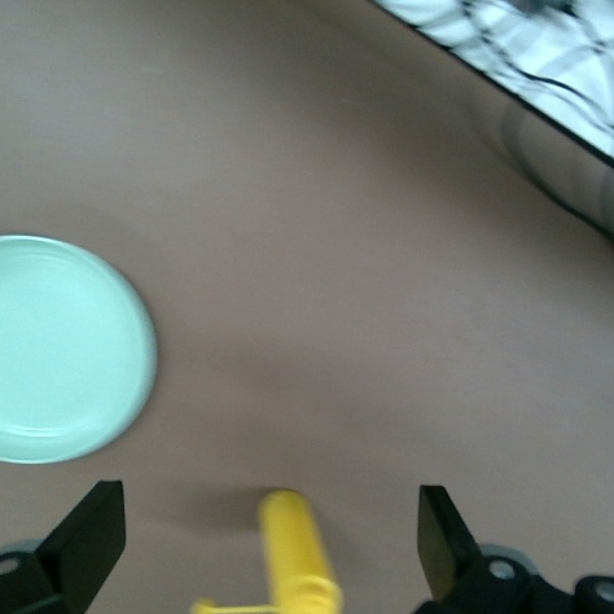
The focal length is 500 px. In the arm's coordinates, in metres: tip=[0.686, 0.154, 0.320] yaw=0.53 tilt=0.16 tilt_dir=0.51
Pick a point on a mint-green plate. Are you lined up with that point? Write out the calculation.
Mint-green plate: at (25, 342)
Going straight down, the gripper lands at: (239, 336)
Gap right in the picture: about -0.189 m
Gap up in the picture: about 0.002 m
Picture right, in the arm's axes = (cos(yaw), sin(yaw)) = (cos(0.53), sin(0.53)) = (0.863, 0.506)
Picture up, in the arm's axes = (-sin(yaw), cos(yaw)) = (-0.506, 0.863)
Move = gap right * picture right + gap up * picture up = -0.189 * (0.863, 0.506) + 0.002 * (-0.506, 0.863) = (-0.164, -0.094) m
Target = tip + move = (0.686, 0.154) + (-0.164, -0.094) = (0.522, 0.060) m
Distance to move = sqrt((-0.164)^2 + (-0.094)^2) = 0.189 m
Lined up (within 0.02 m)? 0.189 >= 0.02, so no
